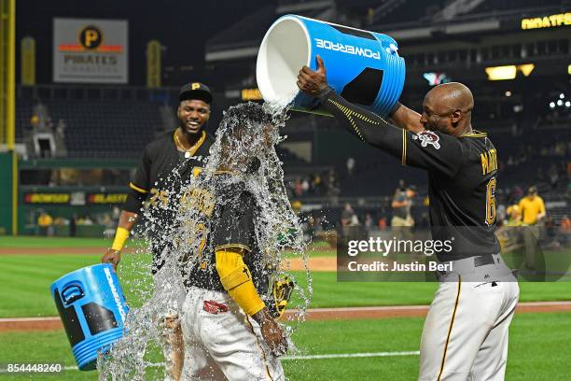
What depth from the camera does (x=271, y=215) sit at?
15.1 ft

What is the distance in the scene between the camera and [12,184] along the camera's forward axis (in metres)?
42.7

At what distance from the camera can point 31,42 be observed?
2115 inches

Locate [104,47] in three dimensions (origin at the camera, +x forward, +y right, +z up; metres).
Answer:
(54.66, -11.61, 9.21)

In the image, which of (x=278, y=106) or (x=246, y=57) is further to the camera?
(x=246, y=57)

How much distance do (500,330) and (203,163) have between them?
9.17ft

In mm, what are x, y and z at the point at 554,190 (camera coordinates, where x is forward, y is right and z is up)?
(33688, 10671, -18)

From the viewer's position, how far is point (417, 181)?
3884 centimetres

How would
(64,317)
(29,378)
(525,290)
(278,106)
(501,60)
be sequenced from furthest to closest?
(501,60)
(525,290)
(29,378)
(64,317)
(278,106)

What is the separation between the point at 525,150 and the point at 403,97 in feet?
22.1

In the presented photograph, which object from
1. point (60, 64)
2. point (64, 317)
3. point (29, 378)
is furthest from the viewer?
point (60, 64)

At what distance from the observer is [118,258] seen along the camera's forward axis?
676cm

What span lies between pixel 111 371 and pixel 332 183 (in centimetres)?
3494

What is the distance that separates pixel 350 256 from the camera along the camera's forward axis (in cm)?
1414

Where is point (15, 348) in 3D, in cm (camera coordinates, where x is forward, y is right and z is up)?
(888, -282, -165)

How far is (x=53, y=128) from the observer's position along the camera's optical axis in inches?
1965

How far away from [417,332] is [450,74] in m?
29.3

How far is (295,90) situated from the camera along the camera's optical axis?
4.50 meters

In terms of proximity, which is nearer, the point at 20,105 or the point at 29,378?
the point at 29,378

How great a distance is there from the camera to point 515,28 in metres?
34.2

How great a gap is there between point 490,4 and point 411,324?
2897 centimetres

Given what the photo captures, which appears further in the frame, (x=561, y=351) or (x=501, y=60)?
(x=501, y=60)

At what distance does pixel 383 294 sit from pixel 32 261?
37.2ft
